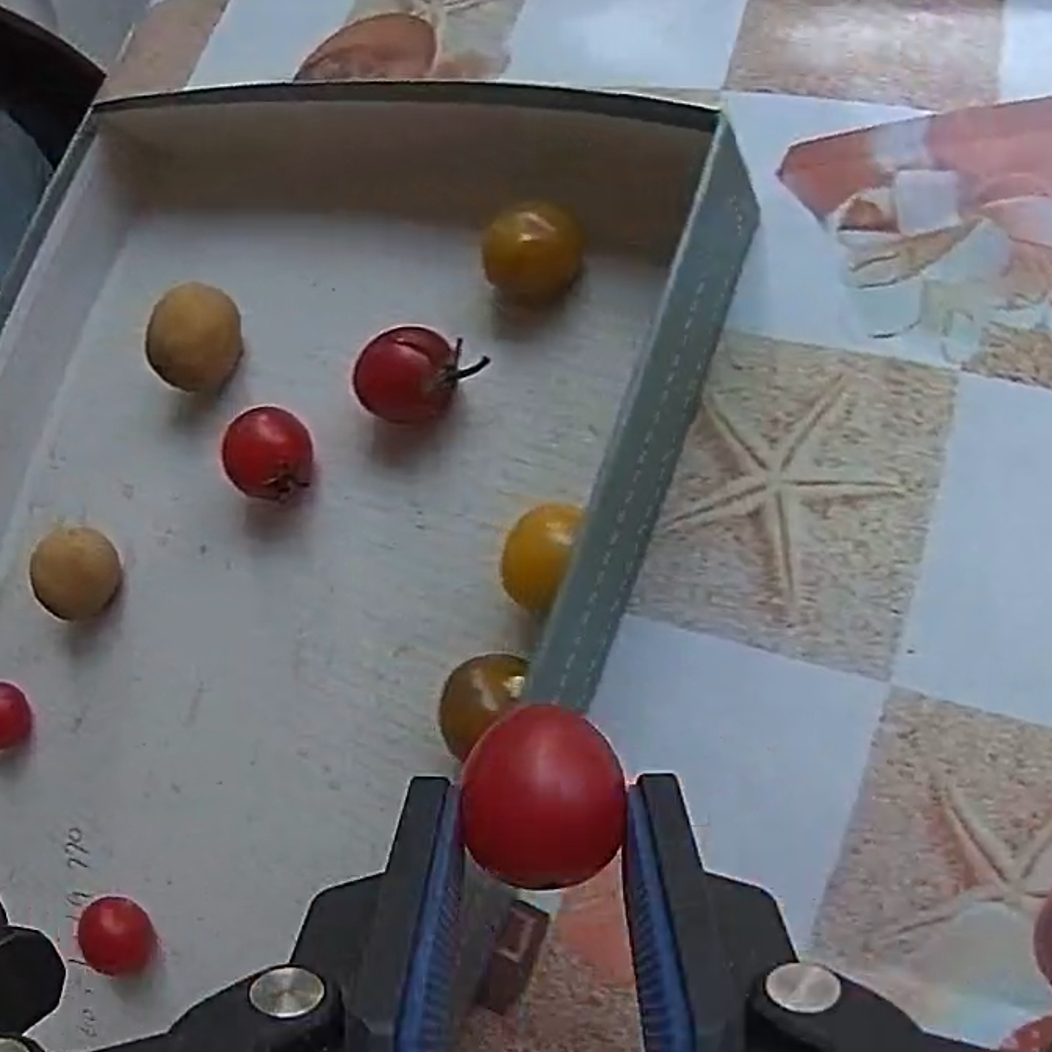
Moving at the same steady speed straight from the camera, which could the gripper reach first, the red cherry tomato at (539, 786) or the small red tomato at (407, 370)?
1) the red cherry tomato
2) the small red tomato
1
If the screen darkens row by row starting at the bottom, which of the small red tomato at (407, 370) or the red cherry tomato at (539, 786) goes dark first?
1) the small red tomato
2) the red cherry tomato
2
